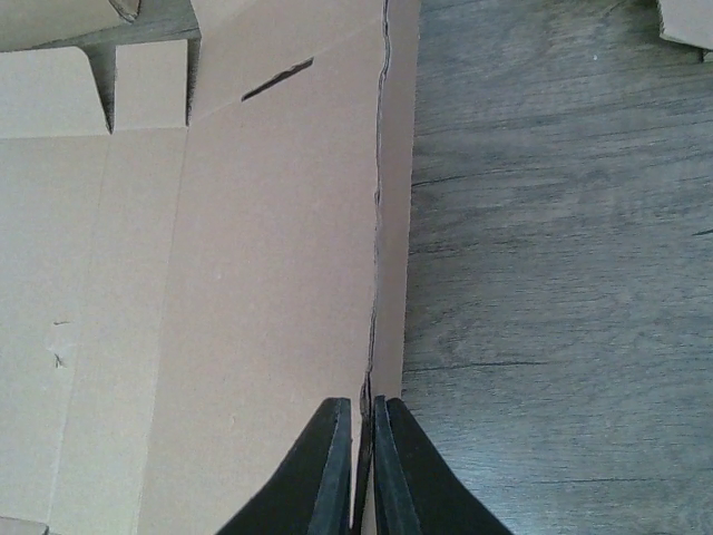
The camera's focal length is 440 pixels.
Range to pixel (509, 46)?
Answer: 0.253 metres
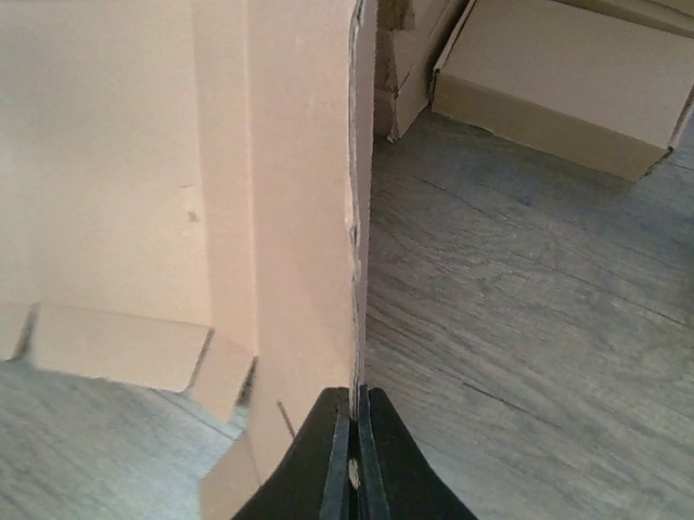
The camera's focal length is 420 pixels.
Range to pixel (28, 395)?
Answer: 0.374 metres
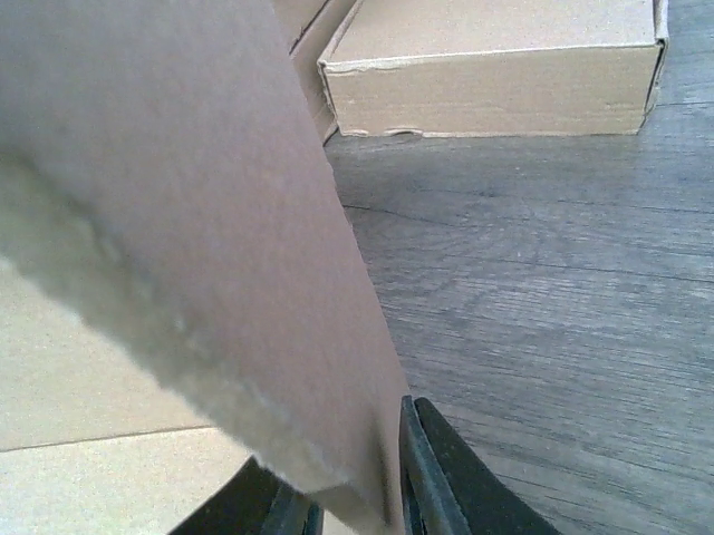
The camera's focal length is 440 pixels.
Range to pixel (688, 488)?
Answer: 0.142 metres
